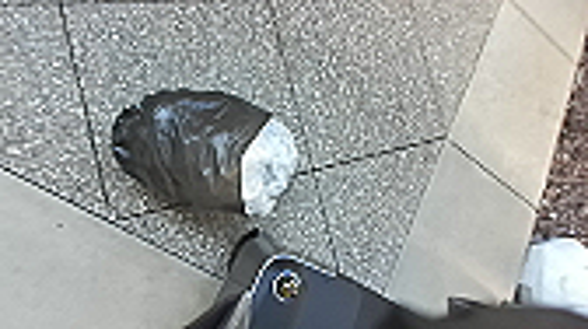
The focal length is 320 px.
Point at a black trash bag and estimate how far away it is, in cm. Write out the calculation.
Position in the image: (183, 138)
Edge pixels: (170, 200), (199, 91)
Span in the image = sqrt((199 - 170)**2 + (200 - 91)**2) = 113 px
Actual span ~ 25.3 cm
Depth = focal length * actual span / span in the image = 320 * 25.3 / 113 = 71.6 cm
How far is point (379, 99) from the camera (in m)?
1.204
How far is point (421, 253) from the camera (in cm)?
115.4
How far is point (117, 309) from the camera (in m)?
0.797
